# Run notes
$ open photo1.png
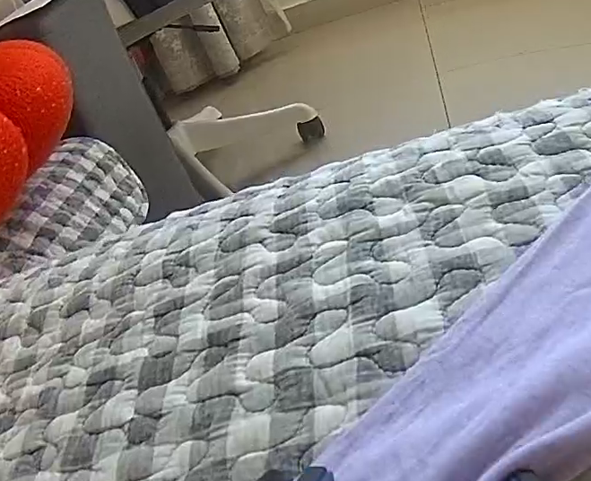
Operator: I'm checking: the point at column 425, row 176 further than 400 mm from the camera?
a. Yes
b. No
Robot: b
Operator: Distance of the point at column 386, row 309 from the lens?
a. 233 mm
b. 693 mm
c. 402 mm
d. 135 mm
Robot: a
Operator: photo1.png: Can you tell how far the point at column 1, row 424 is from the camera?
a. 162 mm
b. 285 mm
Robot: b
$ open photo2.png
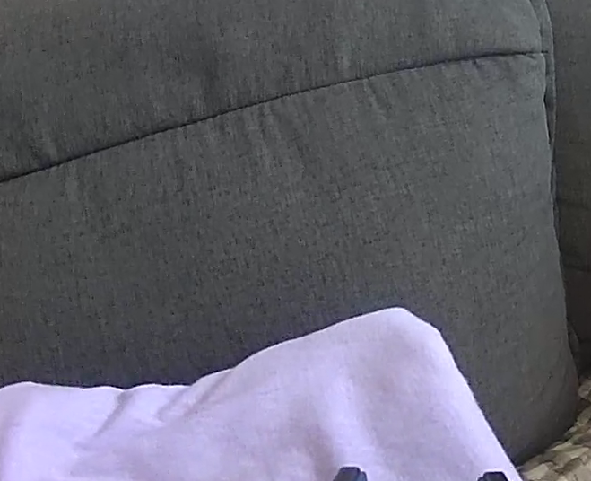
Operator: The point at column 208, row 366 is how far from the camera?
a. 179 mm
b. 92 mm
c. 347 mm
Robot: c
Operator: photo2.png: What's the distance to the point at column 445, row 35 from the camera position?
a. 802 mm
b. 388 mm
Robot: b
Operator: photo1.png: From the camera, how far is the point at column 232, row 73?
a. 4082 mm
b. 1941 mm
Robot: b
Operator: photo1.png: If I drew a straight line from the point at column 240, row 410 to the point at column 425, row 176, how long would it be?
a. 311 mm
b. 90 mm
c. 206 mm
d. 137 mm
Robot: d
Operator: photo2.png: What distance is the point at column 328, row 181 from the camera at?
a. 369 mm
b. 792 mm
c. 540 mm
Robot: a
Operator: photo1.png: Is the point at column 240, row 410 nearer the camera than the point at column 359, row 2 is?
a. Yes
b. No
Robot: a
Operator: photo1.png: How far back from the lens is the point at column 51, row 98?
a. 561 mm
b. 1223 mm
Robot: a
